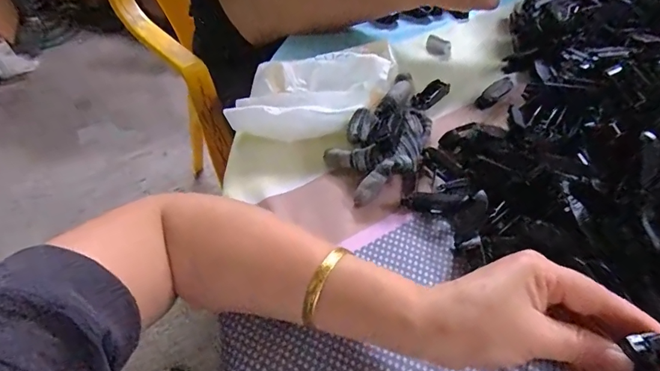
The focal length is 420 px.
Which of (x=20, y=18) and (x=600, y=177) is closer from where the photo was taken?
(x=600, y=177)

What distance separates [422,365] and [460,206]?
0.433 feet

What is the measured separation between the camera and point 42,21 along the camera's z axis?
2313mm

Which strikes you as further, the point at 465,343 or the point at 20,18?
the point at 20,18

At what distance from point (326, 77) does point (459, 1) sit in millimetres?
196

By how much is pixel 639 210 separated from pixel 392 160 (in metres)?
0.181

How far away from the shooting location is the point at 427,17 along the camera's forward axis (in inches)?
22.73

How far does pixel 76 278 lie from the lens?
23.0 cm

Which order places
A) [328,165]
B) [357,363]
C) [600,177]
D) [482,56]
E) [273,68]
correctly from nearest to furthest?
[357,363] → [600,177] → [328,165] → [273,68] → [482,56]

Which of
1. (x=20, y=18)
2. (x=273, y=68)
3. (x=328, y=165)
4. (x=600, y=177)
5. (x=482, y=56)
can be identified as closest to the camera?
(x=600, y=177)

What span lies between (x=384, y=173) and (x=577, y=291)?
0.567 ft

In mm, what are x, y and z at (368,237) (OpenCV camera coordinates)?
(32, 43, 348)

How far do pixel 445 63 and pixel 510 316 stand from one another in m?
0.363

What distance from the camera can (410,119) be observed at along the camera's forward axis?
402 mm

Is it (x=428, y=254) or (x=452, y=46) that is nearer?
(x=428, y=254)

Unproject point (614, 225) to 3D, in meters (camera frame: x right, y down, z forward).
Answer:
(0.201, 0.028, 0.296)

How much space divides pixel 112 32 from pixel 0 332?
2.598m

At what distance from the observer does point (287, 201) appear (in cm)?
37.9

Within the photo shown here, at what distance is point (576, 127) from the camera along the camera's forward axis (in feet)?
1.186

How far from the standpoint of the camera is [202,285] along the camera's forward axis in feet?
1.002

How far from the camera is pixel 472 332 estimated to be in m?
0.220

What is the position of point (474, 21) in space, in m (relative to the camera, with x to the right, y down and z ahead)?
(0.191, -0.216, 0.559)

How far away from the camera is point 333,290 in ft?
0.845
